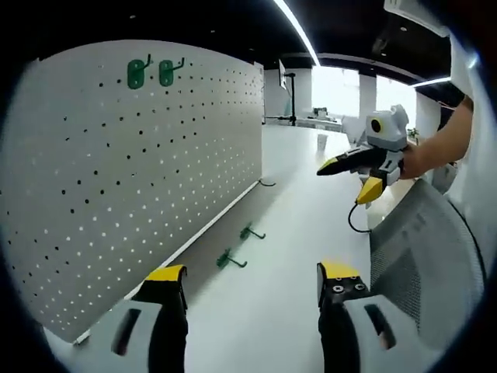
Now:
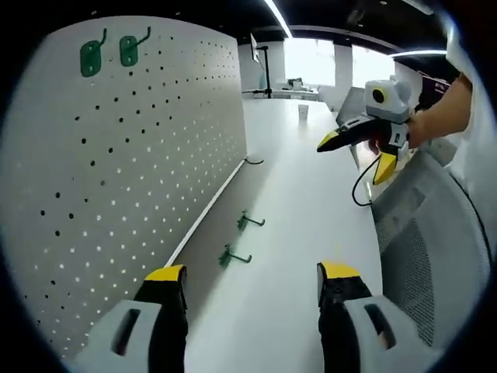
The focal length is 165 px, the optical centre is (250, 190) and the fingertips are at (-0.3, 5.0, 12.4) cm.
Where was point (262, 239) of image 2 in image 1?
[261, 250]
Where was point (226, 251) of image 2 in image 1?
[225, 254]
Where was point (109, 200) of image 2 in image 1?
[121, 197]
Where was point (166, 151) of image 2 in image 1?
[188, 161]
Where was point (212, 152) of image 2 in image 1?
[228, 169]
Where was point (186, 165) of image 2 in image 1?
[203, 176]
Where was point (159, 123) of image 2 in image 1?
[185, 136]
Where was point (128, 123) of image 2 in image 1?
[158, 134]
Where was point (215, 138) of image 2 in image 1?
[232, 158]
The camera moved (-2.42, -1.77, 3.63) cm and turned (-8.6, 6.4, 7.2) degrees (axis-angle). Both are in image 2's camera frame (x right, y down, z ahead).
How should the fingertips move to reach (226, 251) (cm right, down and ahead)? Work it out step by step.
Same point in image 1: (225, 254)
Lens distortion: too large to triangulate
Estimated depth ≈ 25.0 cm
Right of the camera ≈ -3.8 cm
Down from the camera ≈ 9.8 cm
From the fingertips = (right, down, depth) - fingertips = (-3.8, 9.8, 25.0) - (-0.3, 5.0, 12.4) = (-3.5, 4.8, 12.6) cm
Is that point where the fingertips would close? no
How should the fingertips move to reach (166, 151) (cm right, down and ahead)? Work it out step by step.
Same point in image 1: (188, 161)
Lens distortion: too large to triangulate
Estimated depth ≈ 20.8 cm
Right of the camera ≈ -11.9 cm
Down from the camera ≈ -5.5 cm
From the fingertips = (right, down, depth) - fingertips = (-11.9, -5.5, 20.8) - (-0.3, 5.0, 12.4) = (-11.6, -10.5, 8.4) cm
Is that point where the fingertips would close? no
